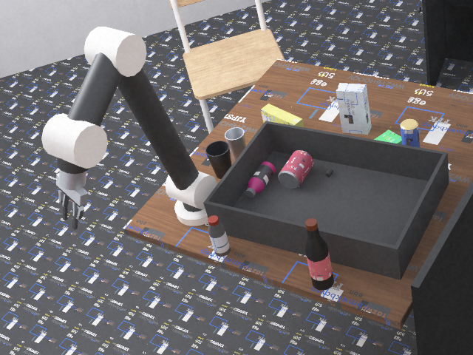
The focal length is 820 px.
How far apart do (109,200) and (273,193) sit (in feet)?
5.115

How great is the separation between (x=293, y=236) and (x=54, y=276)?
165.5 cm

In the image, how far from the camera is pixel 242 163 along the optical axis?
2538 millimetres

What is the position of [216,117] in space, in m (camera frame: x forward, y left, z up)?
(4.254, 0.102, 0.314)

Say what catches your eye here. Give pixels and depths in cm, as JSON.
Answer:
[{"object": "bottle", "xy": [218, 237], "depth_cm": 233.5}]

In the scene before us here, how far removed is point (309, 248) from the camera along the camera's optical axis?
6.971 ft

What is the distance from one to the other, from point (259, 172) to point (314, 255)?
498 mm

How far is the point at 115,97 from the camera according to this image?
180.79 inches

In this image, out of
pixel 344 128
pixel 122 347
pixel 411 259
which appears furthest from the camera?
pixel 122 347

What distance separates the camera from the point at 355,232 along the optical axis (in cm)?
234.6

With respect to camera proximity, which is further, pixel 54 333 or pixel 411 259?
pixel 54 333

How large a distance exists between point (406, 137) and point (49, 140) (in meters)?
1.086

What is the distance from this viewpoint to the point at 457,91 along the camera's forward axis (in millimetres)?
2744

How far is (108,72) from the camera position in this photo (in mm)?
2020

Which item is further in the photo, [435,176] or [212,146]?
[212,146]

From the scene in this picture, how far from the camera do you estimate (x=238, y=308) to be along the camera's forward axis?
3251 mm

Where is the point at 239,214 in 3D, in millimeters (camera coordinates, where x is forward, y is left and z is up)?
(2348, -10, -107)

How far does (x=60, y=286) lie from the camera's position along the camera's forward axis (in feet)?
11.644
